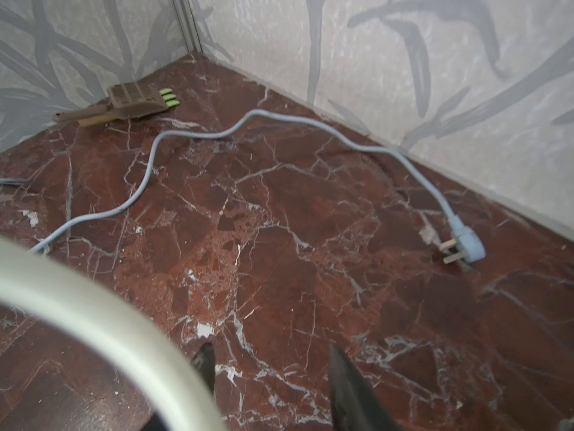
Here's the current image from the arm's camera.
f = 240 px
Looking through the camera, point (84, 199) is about 37 centimetres away.
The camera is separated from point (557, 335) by 26 centimetres.
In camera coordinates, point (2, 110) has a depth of 44 centimetres.
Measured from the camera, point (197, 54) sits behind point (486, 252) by 31 centimetres.
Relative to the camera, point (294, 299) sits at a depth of 28 centimetres.
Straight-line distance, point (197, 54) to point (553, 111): 68 centimetres.
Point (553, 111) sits 29 centimetres from the camera.
